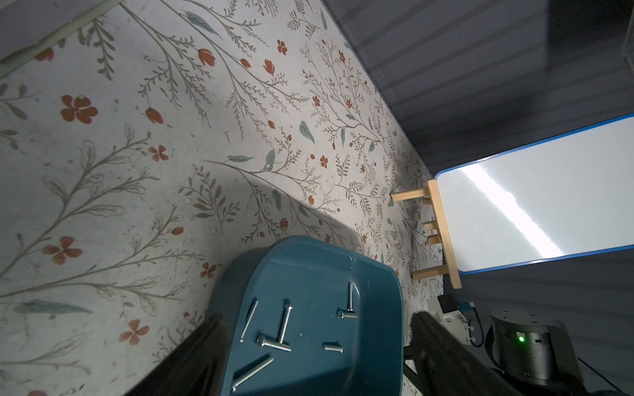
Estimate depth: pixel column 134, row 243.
14.5 cm
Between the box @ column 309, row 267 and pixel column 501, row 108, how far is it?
55.1 cm
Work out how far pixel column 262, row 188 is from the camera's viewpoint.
22.5 cm
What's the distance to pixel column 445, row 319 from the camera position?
35.4 cm
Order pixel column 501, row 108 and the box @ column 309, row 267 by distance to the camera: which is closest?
the box @ column 309, row 267
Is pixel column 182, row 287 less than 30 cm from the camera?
yes
